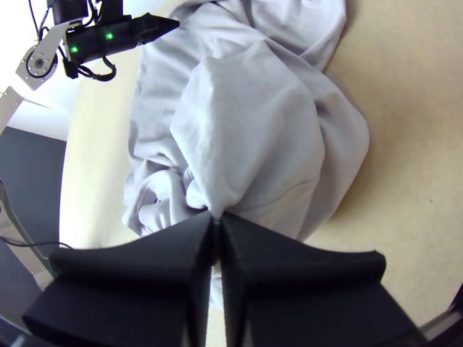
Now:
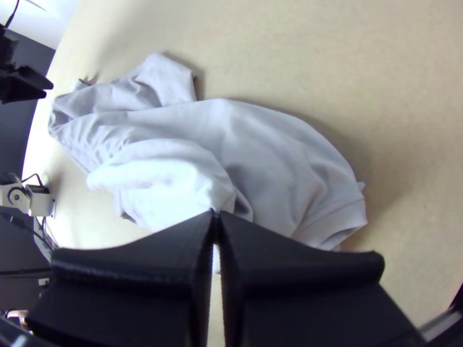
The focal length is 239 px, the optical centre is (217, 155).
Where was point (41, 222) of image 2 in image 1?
hidden
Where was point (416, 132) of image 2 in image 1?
[394, 122]
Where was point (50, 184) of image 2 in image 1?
hidden
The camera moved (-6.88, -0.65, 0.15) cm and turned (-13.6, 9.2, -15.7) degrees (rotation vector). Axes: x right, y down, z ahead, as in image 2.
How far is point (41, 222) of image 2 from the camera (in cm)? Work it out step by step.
In image 1: hidden, so can't triangulate
Estimated depth ≈ 47.5 cm
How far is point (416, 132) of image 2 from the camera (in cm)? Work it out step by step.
In image 1: (394, 122)
Lens distortion: too large to triangulate
Estimated depth ≈ 17.8 cm
